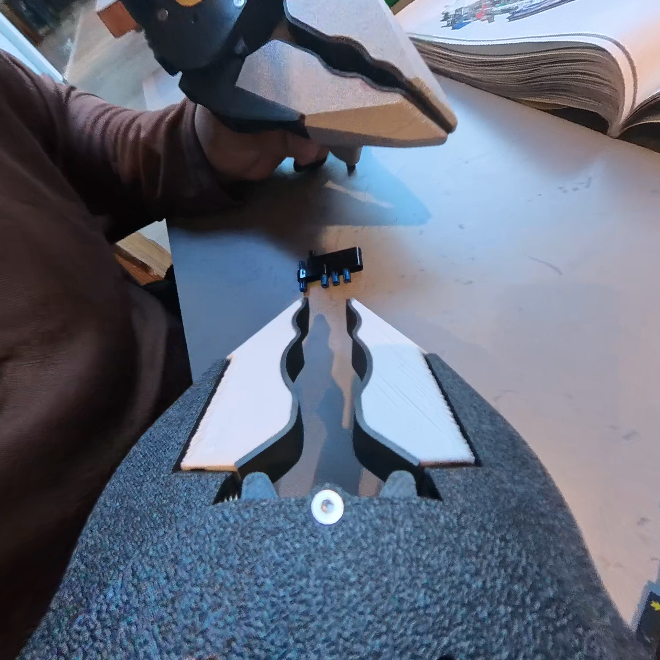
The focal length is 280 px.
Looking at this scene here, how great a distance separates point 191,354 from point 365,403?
0.174 m

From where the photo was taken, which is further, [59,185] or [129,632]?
[59,185]

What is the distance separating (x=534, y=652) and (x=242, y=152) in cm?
25.7

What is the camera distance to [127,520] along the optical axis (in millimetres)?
53

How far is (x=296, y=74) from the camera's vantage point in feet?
0.415

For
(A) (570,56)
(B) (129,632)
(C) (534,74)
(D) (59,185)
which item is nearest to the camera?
(B) (129,632)

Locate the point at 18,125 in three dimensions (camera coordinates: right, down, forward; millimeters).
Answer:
(-230, -150, 204)

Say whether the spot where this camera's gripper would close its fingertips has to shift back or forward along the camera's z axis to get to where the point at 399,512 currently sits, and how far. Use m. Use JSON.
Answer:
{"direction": "back", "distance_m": 0.102}

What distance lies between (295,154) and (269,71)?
2.54 inches

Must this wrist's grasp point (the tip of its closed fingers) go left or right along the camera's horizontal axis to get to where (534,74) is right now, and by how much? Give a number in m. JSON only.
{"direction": "right", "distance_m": 0.137}

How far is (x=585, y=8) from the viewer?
0.172 m

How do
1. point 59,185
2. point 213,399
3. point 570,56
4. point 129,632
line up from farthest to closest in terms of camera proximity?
1. point 59,185
2. point 570,56
3. point 213,399
4. point 129,632

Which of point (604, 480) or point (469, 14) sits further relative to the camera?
point (469, 14)

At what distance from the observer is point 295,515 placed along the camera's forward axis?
0.050m

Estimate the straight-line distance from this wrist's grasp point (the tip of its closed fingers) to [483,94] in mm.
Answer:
222

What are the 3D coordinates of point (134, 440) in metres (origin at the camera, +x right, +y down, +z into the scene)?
(-0.150, 0.085, 0.212)

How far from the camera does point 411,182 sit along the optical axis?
20.8 centimetres

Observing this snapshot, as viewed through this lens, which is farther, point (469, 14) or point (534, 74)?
point (469, 14)

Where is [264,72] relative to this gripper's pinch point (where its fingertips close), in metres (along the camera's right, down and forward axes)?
(-0.030, -0.107, -0.022)

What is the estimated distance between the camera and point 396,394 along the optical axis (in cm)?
8.1

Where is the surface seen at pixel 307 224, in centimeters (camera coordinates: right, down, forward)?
(-1.8, -8.5, 22.5)

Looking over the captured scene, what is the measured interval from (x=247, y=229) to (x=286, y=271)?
68mm

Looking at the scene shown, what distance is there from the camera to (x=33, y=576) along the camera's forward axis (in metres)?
0.157

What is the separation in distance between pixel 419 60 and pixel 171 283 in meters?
0.374

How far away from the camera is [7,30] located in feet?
9.769

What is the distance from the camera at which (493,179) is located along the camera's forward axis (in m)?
0.186

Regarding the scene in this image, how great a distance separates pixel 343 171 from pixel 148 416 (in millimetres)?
261
